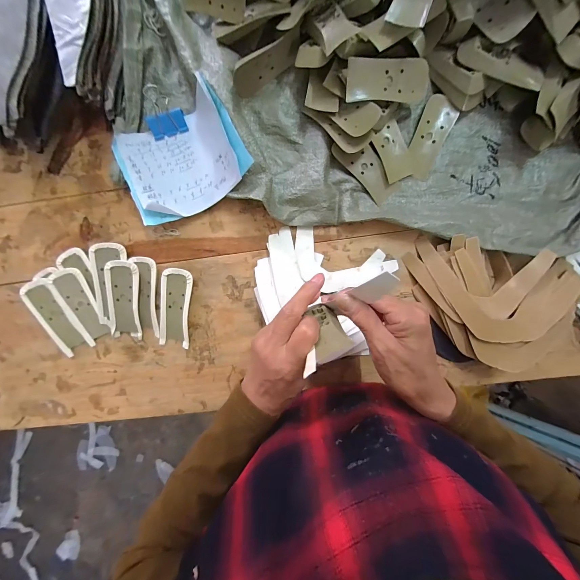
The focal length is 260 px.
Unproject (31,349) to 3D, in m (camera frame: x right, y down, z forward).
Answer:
(-0.411, 0.094, 0.408)

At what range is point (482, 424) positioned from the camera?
24.5 cm

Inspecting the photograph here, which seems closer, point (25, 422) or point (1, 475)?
point (25, 422)

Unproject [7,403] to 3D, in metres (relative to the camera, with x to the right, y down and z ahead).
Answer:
(-0.449, 0.180, 0.408)

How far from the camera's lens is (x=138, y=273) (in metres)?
0.372

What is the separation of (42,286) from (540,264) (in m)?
0.692

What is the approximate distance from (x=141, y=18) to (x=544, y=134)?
1.830ft

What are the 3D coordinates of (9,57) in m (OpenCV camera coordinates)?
(-0.327, -0.272, 0.300)

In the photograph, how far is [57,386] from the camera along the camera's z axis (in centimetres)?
40.6

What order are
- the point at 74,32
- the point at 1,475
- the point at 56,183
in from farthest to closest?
the point at 1,475, the point at 56,183, the point at 74,32

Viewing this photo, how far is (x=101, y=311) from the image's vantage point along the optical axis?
383 millimetres

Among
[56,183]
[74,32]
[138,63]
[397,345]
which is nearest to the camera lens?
[397,345]

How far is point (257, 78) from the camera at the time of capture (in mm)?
357

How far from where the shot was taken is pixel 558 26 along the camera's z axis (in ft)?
0.936

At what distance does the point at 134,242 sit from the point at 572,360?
0.668m

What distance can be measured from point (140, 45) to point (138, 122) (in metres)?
0.091

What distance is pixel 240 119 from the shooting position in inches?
13.10

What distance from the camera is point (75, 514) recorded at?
1203 mm

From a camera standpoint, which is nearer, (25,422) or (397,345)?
(397,345)

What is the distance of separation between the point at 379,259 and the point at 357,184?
110 millimetres

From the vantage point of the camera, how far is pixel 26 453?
1.189m

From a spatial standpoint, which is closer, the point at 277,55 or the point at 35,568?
the point at 277,55

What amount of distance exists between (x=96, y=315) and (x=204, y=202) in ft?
0.781
